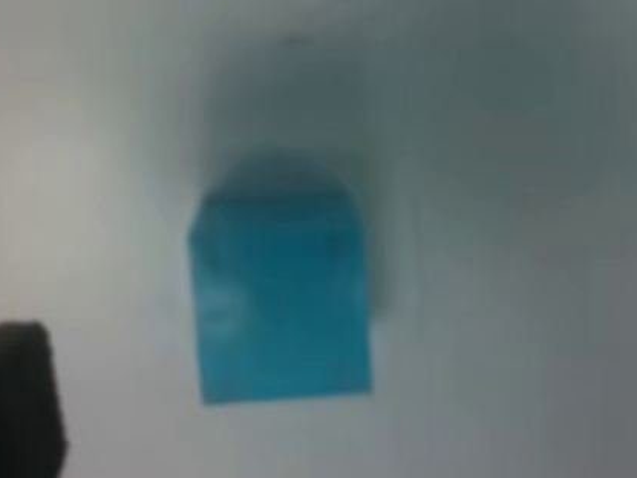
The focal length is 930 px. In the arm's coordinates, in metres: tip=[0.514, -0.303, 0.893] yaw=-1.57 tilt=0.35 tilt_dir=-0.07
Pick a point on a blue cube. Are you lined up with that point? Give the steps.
Blue cube: pixel (282, 291)
Where the gripper would land: (340, 236)
Gap right in the picture ≈ -0.013 m
Gap up in the picture ≈ -0.012 m
Picture right, in the arm's axes = (cos(yaw), sin(yaw)) = (cos(-1.57), sin(-1.57)) = (0.001, -1.000)
Picture up, in the arm's axes = (-sin(yaw), cos(yaw)) = (1.000, 0.001)
Move = gap right * picture right + gap up * picture up = -0.013 * (0.001, -1.000) + (-0.012) * (1.000, 0.001) = (-0.012, 0.013) m
Goal = tip + move = (0.514, -0.303) + (-0.012, 0.013) = (0.502, -0.290) m
Length of the move = sqrt((-0.012)^2 + 0.013^2) = 0.018 m
Lined up (within 0.02 m)? 0.018 < 0.02, so yes
